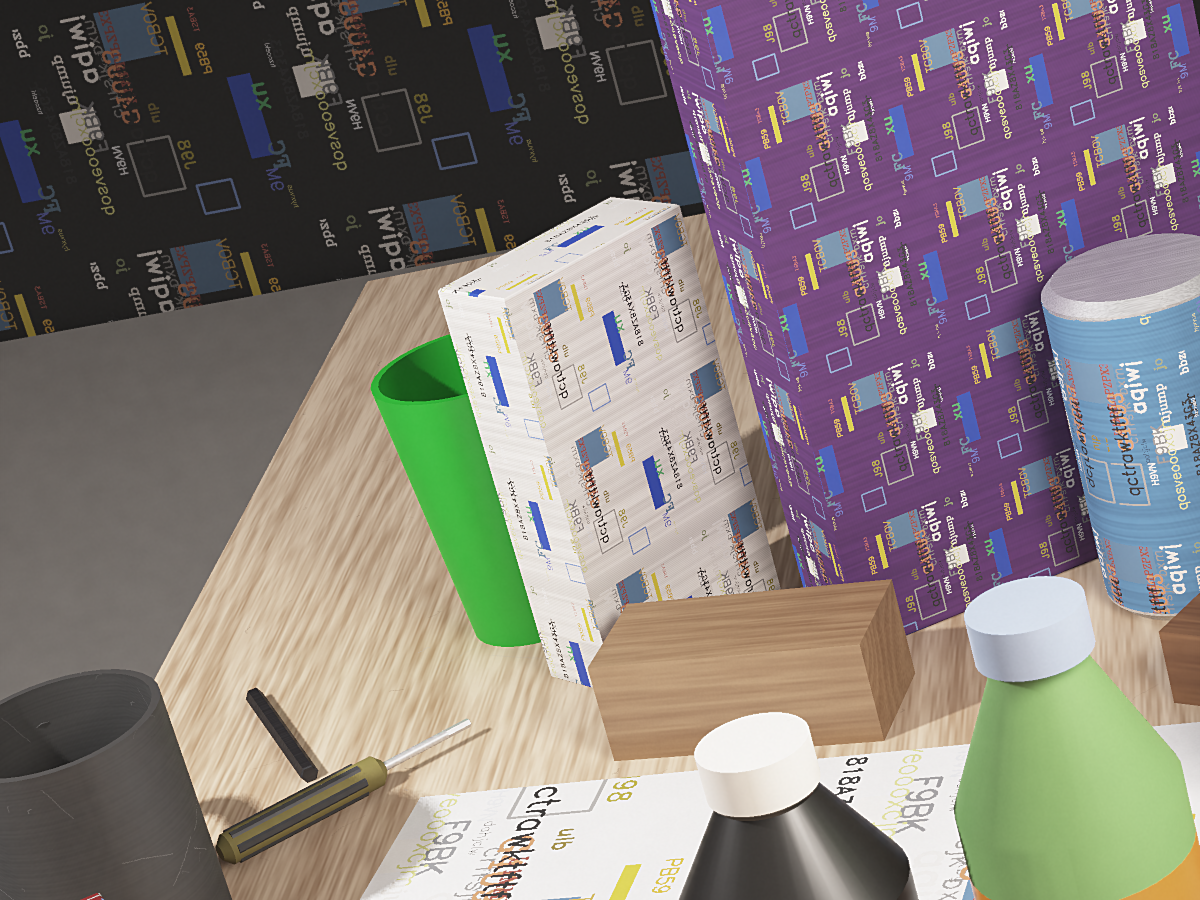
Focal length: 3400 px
sensor-to-mug at <101, 798> distance: 1.10 m.
the box at <607, 424> z-depth: 1.22 m.
d(the mug at <101, 798>, the point at <540, 145>): 2.89 m.
camera depth of the screwdriver at <316, 802>: 1.21 m.
Distance (the screwdriver at <316, 802>, the box at <607, 424>): 0.17 m.
